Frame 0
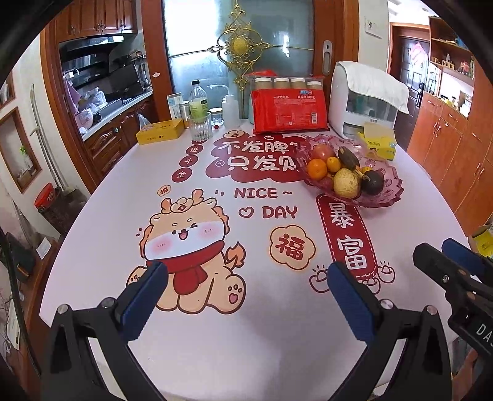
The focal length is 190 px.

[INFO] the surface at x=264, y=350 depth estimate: 20 centimetres
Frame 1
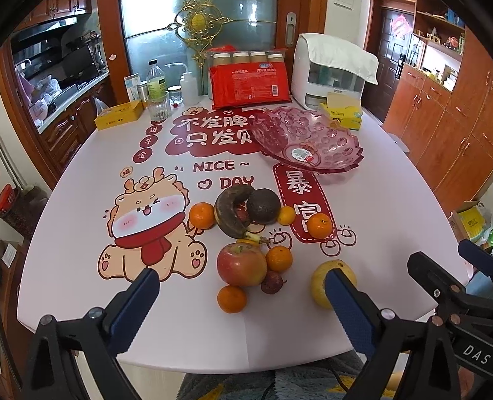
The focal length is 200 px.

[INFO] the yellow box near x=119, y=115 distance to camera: 59 centimetres
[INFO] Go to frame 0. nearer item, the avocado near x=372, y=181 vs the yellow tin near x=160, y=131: The avocado
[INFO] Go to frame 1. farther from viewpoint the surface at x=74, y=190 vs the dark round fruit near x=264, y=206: The surface at x=74, y=190
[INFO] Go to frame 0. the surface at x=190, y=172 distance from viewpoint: 48 centimetres
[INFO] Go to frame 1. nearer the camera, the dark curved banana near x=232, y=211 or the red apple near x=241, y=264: The red apple
